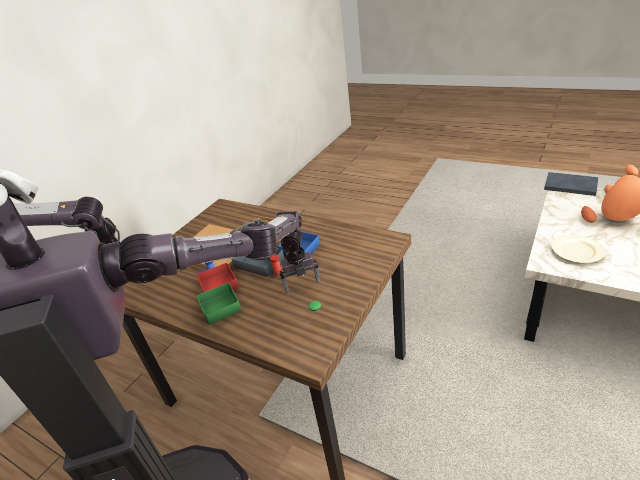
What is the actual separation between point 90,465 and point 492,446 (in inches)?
60.98

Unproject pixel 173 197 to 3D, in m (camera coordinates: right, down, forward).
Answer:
(-0.989, -0.287, 2.994)

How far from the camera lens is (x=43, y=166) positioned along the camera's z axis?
2.218 m

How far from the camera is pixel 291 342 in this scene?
1489 millimetres

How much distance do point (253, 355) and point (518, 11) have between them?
5.668 metres

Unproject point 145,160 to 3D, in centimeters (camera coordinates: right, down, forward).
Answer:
(-107.9, -49.2, 274.2)

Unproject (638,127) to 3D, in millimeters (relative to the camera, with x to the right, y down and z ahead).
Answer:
(2977, -1051, 4144)

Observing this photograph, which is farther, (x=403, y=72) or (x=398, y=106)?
(x=403, y=72)

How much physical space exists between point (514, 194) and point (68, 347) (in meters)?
3.286

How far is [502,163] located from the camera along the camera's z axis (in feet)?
12.858

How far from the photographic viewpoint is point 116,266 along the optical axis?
1.039m

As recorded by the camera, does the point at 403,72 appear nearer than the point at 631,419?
No

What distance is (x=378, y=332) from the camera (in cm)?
247.7

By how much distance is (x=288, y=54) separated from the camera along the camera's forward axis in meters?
3.819

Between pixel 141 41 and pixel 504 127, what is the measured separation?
11.539 ft

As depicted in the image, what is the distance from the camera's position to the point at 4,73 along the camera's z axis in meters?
1.995

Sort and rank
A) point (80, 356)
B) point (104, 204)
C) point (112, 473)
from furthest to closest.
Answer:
point (104, 204) > point (112, 473) > point (80, 356)

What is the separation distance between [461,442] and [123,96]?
2.498 meters

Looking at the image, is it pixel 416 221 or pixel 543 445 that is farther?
pixel 416 221

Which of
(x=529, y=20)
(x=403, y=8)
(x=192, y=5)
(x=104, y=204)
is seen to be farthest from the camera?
(x=403, y=8)

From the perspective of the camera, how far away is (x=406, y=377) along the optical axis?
221.2 centimetres

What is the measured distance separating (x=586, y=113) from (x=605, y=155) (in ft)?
3.239

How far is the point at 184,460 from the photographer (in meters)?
1.752
